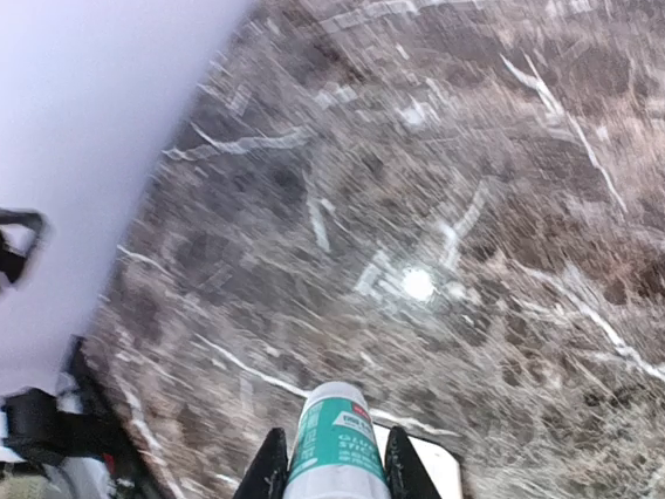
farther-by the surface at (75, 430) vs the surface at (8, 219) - 0.195 m
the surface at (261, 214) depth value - 0.399 m
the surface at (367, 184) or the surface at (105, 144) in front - the surface at (367, 184)
